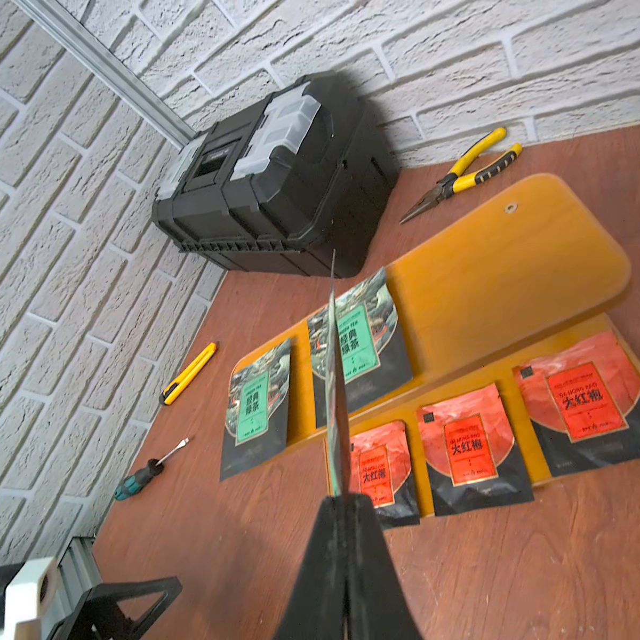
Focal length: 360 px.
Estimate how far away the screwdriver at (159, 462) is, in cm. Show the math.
Physical size ≈ 15.3 cm
Endpoints: (114, 498), (187, 442)
Size in the image = sqrt((187 - 114)^2 + (498 - 442)^2) = 92 px
Depth = focal length * physical size / size in the image = 360 * 15.3 / 92 = 59.9 cm
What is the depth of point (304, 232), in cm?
43.1
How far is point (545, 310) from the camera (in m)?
0.19
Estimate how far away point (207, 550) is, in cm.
46.4
